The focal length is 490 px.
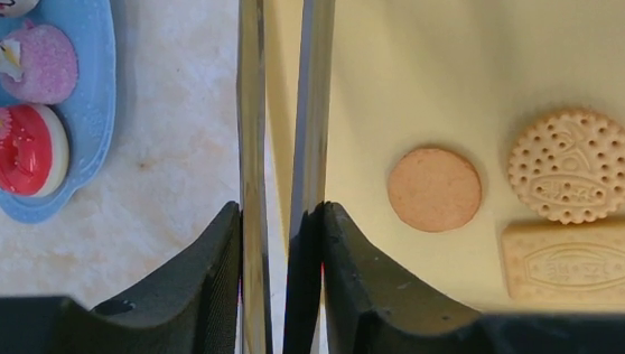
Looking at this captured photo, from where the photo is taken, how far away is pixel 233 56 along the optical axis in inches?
10.75

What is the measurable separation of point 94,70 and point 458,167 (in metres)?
0.239

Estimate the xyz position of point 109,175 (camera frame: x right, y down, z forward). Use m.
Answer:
(-0.144, -0.001, 0.335)

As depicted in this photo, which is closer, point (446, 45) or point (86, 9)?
point (446, 45)

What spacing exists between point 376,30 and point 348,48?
0.017 m

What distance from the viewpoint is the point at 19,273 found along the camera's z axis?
40.5 centimetres

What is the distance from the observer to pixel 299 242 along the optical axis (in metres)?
0.130

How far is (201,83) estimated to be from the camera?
28.7 cm

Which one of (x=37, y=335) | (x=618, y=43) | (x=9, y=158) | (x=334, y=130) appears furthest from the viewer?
(x=9, y=158)

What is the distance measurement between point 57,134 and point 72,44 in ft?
0.206

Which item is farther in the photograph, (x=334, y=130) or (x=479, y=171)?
(x=334, y=130)

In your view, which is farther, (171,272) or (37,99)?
(37,99)

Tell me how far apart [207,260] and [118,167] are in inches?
10.24

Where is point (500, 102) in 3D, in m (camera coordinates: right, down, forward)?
(0.084, -0.034, 0.221)

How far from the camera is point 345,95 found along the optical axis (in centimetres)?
24.9

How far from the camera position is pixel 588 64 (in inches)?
8.02

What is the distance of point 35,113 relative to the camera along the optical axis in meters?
0.316

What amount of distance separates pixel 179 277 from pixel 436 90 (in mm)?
175

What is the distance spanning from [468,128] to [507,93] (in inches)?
0.89

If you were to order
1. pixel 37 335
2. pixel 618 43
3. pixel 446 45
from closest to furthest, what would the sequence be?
pixel 37 335 < pixel 618 43 < pixel 446 45

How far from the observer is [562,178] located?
20.8 centimetres

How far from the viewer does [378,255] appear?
0.341ft

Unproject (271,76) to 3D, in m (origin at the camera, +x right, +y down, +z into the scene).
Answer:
(-0.023, -0.056, 0.267)
